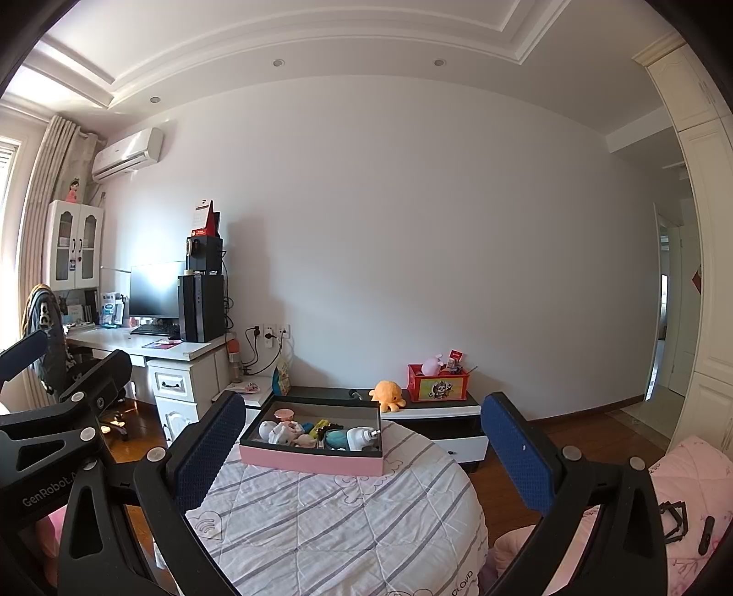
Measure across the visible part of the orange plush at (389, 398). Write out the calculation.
True size ≈ 19.1 cm
Edges: (377, 383), (399, 411)
Apparent size = √((399 - 377)² + (411 - 383)²) = 36 px
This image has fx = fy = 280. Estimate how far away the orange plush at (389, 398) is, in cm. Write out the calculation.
Depth = focal length × true size / apparent size = 280 × 19.1 / 36 = 148.6 cm
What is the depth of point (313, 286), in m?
1.681
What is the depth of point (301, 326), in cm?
170.0
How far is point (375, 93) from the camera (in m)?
1.566
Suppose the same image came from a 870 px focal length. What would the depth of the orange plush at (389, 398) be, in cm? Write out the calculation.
Depth = focal length × true size / apparent size = 870 × 19.1 / 36 = 461.6 cm
